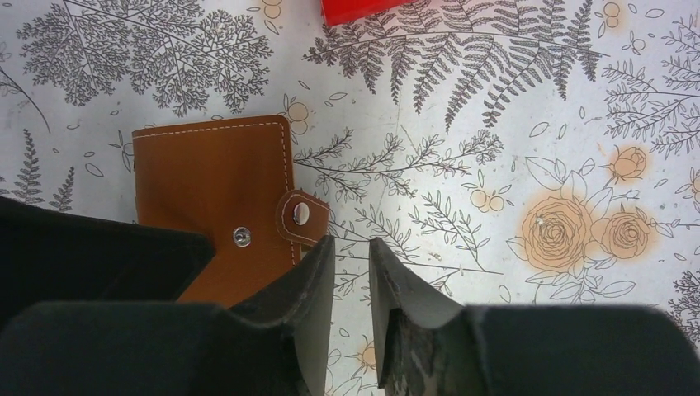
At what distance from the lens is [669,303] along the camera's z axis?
0.20 meters

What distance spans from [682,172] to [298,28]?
0.23 metres

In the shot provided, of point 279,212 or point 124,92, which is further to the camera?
point 124,92

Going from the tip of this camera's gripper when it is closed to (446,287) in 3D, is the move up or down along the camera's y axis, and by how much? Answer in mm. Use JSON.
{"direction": "down", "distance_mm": 28}

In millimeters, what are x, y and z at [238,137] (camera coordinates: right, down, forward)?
(-50, -28, 155)

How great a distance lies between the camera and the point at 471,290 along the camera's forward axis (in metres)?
0.19

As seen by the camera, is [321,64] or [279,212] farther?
[321,64]

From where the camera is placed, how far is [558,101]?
0.628ft

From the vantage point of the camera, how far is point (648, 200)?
0.647 feet

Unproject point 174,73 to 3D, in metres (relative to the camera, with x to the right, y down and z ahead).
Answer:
(-0.090, -0.064, 0.178)

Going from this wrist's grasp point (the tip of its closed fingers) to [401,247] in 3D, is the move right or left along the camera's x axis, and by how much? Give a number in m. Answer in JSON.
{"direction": "right", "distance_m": 0.026}

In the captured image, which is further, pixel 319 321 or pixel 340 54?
pixel 340 54

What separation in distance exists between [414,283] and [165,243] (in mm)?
96

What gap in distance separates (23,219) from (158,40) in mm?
121

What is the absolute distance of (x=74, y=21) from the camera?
0.570 ft

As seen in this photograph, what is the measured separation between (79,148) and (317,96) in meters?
0.12

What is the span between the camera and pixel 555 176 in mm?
193

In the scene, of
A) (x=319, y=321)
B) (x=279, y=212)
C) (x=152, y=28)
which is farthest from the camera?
(x=152, y=28)

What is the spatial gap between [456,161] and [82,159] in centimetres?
19.0

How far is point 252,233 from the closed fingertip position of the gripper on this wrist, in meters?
0.04

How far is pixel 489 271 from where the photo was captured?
193 mm

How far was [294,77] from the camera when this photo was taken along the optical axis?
182 millimetres

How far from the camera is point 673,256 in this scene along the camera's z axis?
200 millimetres

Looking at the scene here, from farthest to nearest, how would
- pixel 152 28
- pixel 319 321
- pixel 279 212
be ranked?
pixel 152 28 → pixel 279 212 → pixel 319 321

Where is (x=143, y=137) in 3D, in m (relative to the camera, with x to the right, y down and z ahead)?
(-0.094, -0.029, 0.158)

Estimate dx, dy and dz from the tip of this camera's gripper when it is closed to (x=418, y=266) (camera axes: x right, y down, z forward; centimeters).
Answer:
(3.5, 1.6, 4.1)

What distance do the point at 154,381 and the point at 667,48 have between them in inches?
10.61
